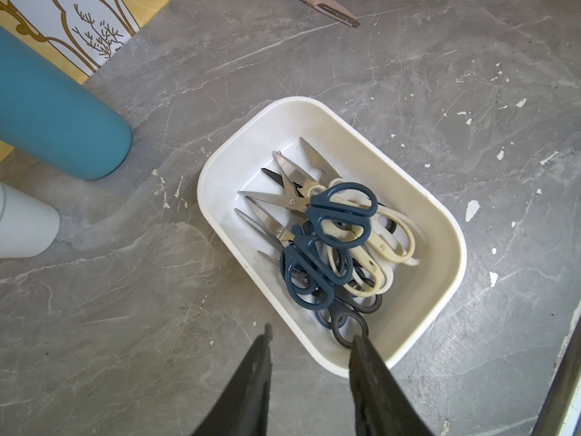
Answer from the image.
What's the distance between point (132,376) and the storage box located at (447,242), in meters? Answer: 0.342
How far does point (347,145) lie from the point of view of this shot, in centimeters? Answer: 25.7
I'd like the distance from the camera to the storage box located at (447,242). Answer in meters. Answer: 0.207
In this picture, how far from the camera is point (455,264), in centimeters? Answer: 19.5
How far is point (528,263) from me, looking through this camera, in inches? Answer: 9.4
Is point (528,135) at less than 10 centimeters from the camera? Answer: no
